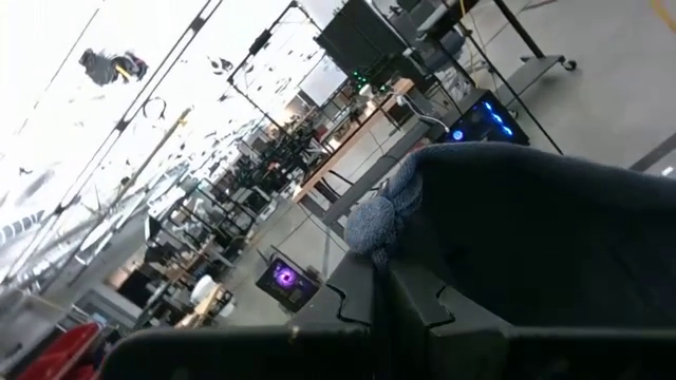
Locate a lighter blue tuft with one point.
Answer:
(370, 224)

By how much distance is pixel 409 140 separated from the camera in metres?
2.500

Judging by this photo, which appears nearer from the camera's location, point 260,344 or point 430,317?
point 260,344

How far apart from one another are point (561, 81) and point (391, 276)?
2906 millimetres

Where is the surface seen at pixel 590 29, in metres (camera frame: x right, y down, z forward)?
(1.898, -1.250, 2.567)

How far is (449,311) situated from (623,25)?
3.141 meters

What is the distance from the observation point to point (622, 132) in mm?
1668

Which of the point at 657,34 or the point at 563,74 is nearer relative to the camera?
the point at 657,34

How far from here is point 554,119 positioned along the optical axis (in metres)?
2.163

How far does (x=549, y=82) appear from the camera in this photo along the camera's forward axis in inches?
98.98

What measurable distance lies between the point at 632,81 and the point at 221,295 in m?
3.121

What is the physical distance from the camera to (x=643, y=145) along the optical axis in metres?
1.525

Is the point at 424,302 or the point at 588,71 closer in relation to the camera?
the point at 424,302

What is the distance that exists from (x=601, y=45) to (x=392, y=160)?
5.303 feet

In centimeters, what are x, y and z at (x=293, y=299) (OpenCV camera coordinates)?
(-34.8, 77.1, 249.4)

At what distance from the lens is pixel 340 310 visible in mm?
64

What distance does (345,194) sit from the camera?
2.658 meters

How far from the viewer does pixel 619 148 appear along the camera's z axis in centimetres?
161.9
